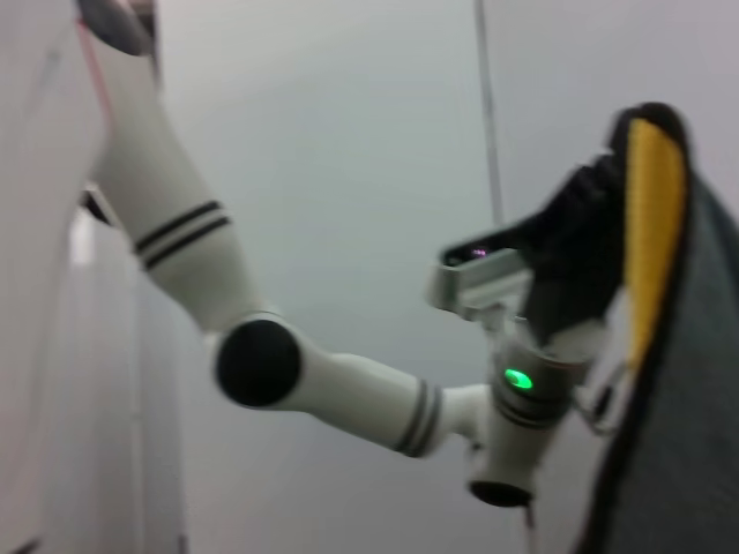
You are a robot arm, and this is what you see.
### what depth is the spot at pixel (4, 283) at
About 0.29m.

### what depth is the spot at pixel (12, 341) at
About 0.30m.

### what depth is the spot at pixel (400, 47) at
About 0.84m.

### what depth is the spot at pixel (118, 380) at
About 3.06m.

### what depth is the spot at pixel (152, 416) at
About 3.36m.

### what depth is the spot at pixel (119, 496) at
About 2.91m.

